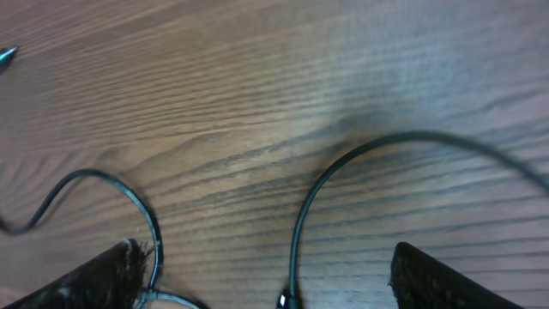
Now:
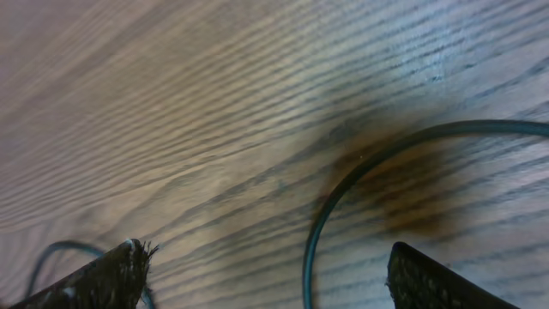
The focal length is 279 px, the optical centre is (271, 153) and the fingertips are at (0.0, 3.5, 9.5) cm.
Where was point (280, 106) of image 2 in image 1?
[304, 94]
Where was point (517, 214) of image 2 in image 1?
[454, 203]
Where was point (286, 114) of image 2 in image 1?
[307, 101]
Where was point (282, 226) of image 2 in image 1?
[285, 187]
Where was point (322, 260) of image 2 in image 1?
[310, 217]
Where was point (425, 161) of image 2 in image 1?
[401, 156]
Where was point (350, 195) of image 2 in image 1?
[342, 171]
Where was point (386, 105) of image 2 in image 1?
[383, 110]
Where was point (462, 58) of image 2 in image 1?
[442, 89]
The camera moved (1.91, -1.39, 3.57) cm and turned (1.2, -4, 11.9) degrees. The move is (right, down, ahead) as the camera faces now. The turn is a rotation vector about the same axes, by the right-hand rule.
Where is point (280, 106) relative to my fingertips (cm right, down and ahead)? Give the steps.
Match in image 1: (304, 94)
Lens distortion: small
With the camera's turn undone = (304, 94) rotated by (-1.2, 4, -11.9) degrees = (311, 92)
Disparity in x = 311 - 280 = 31 px
Pixels from centre = 311 - 271 = 40 px
Depth = (focal length * move right - pixels from centre * move ahead) / disparity = (279 * 1.91 - 40 * 3.57) / 31 = (532.89 - 142.8) / 31 = 390.09 / 31 = 12.6 cm
Right of the camera = (x - centre x) * depth / focal length = (280 - 271) * 12.6 / 279 = 0.4 cm
Down from the camera = (y - centre y) * depth / focal length = (106 - 153) * 12.6 / 279 = -2.1 cm
From the fingertips = (right, down, depth) - fingertips = (0.4, -2.1, 12.6) - (0.0, 3.5, 9.5) = (0.4, -5.6, 3.1) cm
Between the fingers? no
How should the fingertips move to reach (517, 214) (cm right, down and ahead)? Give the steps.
Match in image 1: (454, 203)
Lens distortion: small
With the camera's turn undone = (454, 203) rotated by (-1.2, 4, -11.9) degrees = (491, 169)
Disparity in y = 169 - 214 = -45 px
Pixels from centre = 169 - 153 = 16 px
Depth = (focal length * move down - pixels from centre * move ahead) / disparity = (279 * (-1.39) - 16 * 3.57) / (-45) = (-387.81 - 57.12) / (-45) = -444.93 / (-45) = 9.9 cm
Right of the camera = (x - centre x) * depth / focal length = (517 - 271) * 9.9 / 279 = 8.7 cm
Down from the camera = (y - centre y) * depth / focal length = (214 - 153) * 9.9 / 279 = 2.2 cm
From the fingertips = (right, down, depth) - fingertips = (8.7, 2.2, 9.9) - (0.0, 3.5, 9.5) = (8.7, -1.3, 0.4) cm
Between the fingers? no
